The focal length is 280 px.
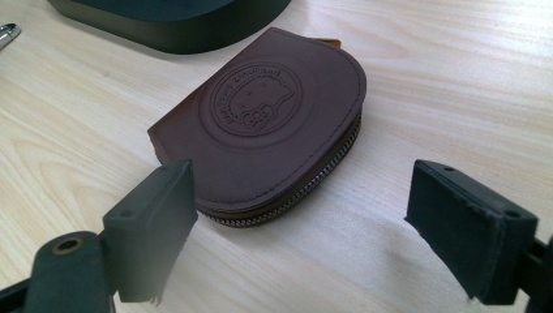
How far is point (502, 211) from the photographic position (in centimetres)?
6.4

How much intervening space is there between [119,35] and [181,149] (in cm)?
16.9

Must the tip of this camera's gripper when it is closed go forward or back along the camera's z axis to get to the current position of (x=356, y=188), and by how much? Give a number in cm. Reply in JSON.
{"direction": "forward", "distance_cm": 2.9}

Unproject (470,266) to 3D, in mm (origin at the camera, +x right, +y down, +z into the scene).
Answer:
(49, 28, 71)

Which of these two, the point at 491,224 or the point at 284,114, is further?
the point at 284,114

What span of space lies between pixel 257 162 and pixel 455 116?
0.107 m

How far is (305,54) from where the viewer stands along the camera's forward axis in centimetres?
15.4

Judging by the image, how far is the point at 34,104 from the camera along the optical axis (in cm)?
22.7

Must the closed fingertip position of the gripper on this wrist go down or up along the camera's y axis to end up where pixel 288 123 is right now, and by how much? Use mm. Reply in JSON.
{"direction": "up", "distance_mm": 22}

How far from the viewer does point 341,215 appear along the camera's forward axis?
137 mm

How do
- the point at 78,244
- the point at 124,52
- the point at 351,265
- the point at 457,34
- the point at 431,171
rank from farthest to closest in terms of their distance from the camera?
the point at 124,52 > the point at 457,34 > the point at 351,265 > the point at 431,171 > the point at 78,244

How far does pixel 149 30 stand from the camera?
0.205 m

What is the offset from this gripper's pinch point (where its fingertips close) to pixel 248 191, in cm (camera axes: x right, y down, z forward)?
(-2.1, 0.8, 0.9)

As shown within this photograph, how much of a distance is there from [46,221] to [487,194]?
22.0 centimetres

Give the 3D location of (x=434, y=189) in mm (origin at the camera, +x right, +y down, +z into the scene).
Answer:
(46, 10, 82)

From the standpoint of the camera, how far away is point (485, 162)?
13.4cm

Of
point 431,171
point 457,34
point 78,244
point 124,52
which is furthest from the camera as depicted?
point 124,52

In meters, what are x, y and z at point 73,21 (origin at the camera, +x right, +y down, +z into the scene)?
(-0.197, -0.131, 0.274)

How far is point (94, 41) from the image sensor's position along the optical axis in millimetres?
252

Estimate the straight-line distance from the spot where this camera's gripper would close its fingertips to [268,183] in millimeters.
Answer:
16

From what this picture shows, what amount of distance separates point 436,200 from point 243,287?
0.092m

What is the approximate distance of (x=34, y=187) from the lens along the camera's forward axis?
0.186 m

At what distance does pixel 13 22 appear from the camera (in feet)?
0.957

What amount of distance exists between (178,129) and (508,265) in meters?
0.139

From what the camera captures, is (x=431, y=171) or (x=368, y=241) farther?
(x=368, y=241)

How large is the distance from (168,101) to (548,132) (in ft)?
0.706

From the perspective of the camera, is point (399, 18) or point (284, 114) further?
point (399, 18)
